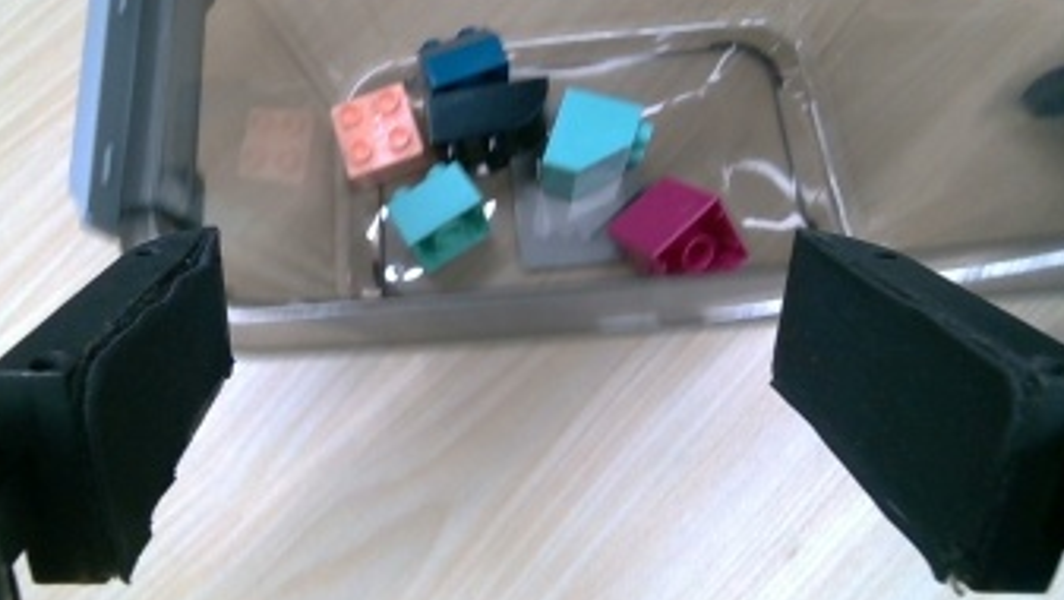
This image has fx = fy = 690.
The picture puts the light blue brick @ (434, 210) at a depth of 0.252 m.
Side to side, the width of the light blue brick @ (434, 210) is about 0.032 m.
